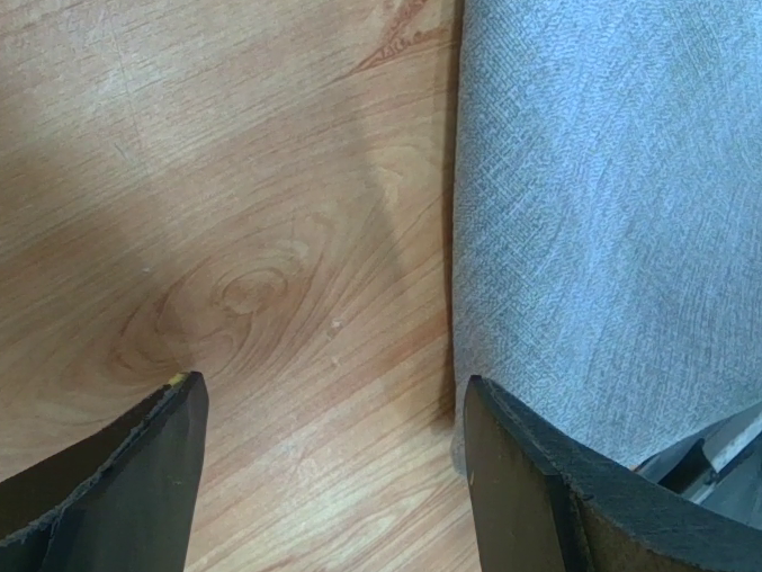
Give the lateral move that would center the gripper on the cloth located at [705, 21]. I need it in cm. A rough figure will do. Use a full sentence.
In the left-right direction, the cloth located at [705, 21] is displaced from the claw by 10 centimetres to the right.
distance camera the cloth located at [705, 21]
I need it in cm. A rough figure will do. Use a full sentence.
Seen from the camera, the cloth located at [705, 21] lies at a depth of 20 centimetres.
